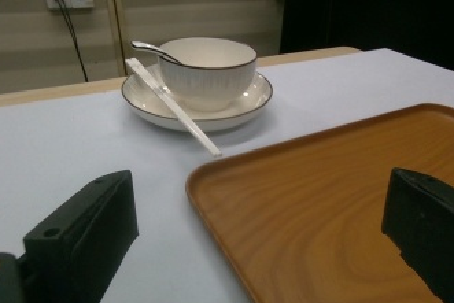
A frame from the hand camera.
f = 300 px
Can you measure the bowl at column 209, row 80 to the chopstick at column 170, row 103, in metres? Around 0.047 m, point to point.
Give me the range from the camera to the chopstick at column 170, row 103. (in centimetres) 31.0 cm, roughly.
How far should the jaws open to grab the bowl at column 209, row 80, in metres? I'd put it at 0.101 m.
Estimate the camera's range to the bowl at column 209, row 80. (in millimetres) Somewhere near 301 mm.
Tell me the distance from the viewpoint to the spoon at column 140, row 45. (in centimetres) 29.3 cm, roughly.
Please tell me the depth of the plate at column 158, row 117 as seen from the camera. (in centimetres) The plate at column 158, row 117 sits about 29.9 cm away.
